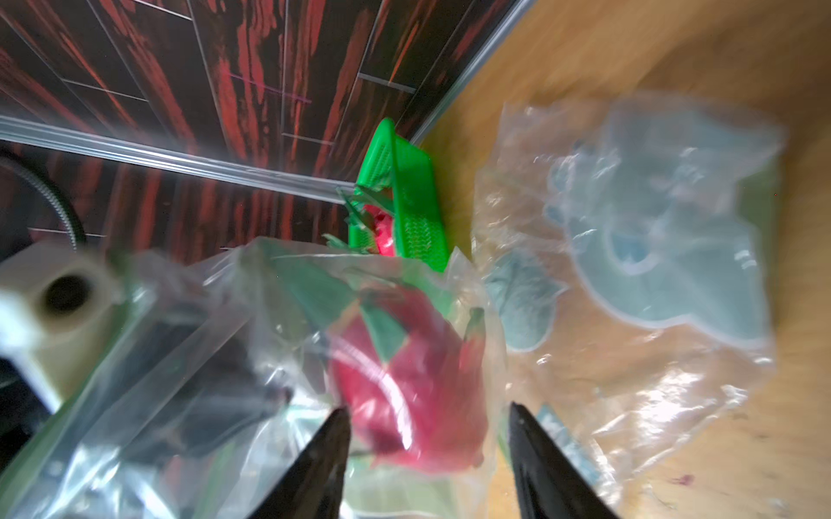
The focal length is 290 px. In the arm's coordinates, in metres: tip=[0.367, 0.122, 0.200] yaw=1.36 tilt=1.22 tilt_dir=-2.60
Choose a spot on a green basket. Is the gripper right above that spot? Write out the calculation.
Green basket: at (396, 166)
Where the gripper would land: (693, 392)
Offset right in the image ≈ -0.261 m
Offset up in the image ≈ 0.270 m
Image right, in the arm's axes = (cos(yaw), sin(yaw)) = (cos(1.36), sin(1.36)) = (0.209, 0.978)
Image up, in the arm's axes = (-sin(yaw), cos(yaw)) = (-0.978, 0.209)
Move = offset right × image right + offset up × image up = -0.261 × (0.209, 0.978) + 0.270 × (-0.978, 0.209) = (-0.319, -0.199) m
New position = tip + move = (0.367, 0.122) + (-0.319, -0.199) = (0.048, -0.077) m
Length of the move = √((-0.319)² + (-0.199)²) = 0.376 m
Lined up (within 0.02 m)? 0.376 ≥ 0.02, so no
